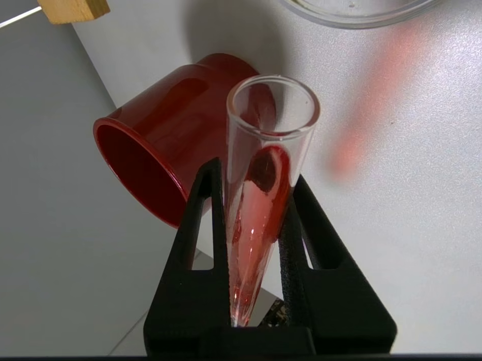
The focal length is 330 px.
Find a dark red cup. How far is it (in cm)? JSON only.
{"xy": [161, 135], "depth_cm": 16.1}
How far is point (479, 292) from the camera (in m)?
0.203
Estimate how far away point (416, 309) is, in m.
0.257
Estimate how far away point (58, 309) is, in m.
0.407
